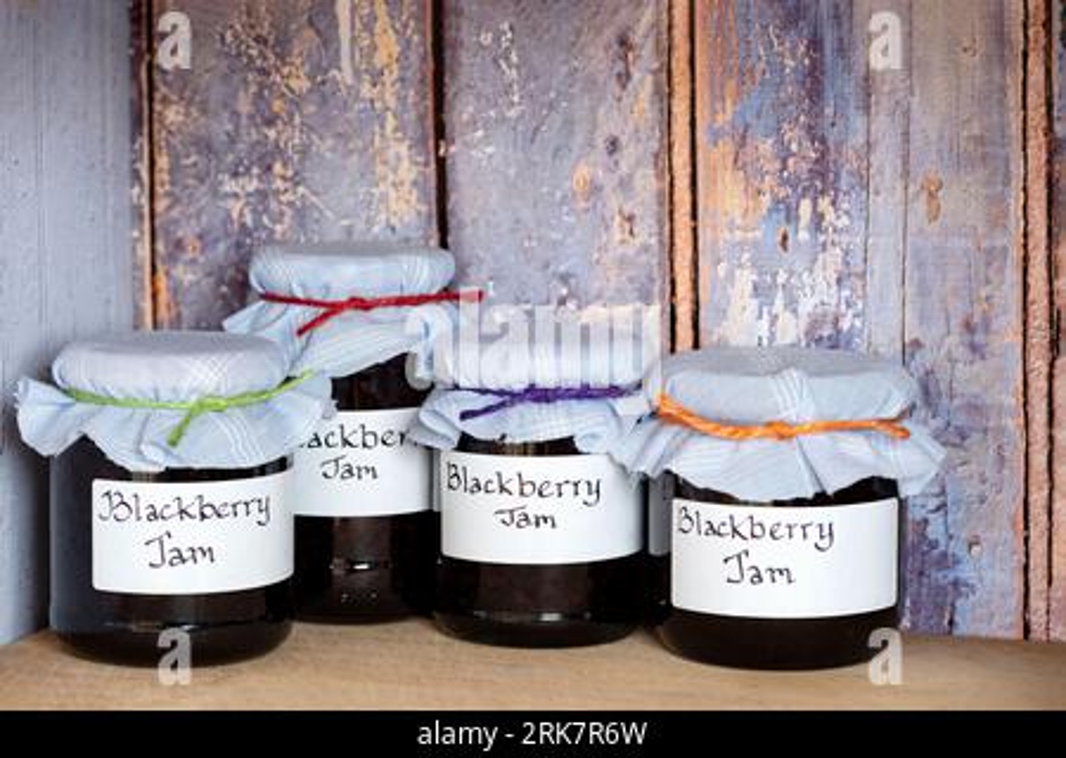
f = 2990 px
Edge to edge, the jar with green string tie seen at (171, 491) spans 7.8 centimetres.
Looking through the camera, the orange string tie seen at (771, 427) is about 96.5 centimetres away.
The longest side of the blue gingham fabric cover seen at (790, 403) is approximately 10.1 centimetres.
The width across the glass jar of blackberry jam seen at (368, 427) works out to 7.2 centimetres.
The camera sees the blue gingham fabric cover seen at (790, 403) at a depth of 96.1 centimetres.
